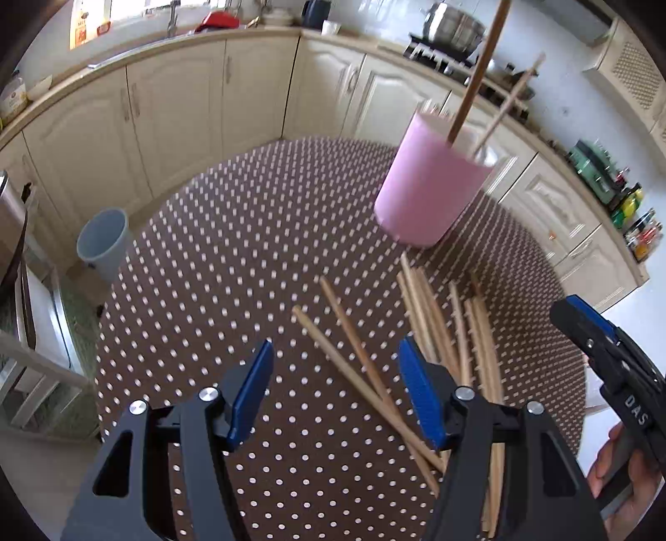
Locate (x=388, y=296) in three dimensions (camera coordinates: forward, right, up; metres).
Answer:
(0.206, 0.043, -0.014)

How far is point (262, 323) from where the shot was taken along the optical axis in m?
0.170

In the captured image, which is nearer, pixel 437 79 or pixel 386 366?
pixel 386 366

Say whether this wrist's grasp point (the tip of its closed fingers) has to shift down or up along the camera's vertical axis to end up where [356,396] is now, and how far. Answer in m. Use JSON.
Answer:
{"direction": "down", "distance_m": 0.044}

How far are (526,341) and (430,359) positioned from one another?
14.1 centimetres

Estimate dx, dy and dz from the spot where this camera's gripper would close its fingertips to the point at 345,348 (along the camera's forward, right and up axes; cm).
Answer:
(4.5, 0.8, -1.4)

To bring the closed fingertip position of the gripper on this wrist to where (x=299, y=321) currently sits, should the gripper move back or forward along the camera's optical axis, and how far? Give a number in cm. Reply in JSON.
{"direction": "forward", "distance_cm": 4.7}

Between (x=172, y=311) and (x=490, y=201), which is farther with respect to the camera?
(x=490, y=201)

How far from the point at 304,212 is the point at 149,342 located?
17.3 centimetres

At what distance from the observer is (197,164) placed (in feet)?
3.398

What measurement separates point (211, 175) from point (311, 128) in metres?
1.248

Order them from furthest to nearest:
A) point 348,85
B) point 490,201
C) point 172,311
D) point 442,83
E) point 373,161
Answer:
point 348,85 > point 442,83 > point 490,201 > point 373,161 > point 172,311

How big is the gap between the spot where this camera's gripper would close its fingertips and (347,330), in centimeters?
5.2

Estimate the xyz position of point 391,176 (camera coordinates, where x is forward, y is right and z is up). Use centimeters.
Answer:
(22.2, 5.2, 9.5)

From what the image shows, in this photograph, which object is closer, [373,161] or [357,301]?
[357,301]

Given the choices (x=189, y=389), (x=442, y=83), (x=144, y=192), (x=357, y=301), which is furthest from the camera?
(x=144, y=192)

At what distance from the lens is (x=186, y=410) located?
0.062 metres

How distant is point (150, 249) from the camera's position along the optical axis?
0.174 metres

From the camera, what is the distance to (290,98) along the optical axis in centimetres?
116.7

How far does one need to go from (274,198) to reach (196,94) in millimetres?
995

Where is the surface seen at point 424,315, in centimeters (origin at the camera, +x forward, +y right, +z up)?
(19.8, 7.2, -3.0)

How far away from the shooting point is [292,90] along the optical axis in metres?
1.120

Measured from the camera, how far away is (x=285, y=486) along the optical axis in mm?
117

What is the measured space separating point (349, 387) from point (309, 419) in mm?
35

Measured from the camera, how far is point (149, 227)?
18.5 cm

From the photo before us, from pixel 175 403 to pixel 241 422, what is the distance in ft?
0.326

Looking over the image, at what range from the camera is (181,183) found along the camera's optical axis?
40.56 inches
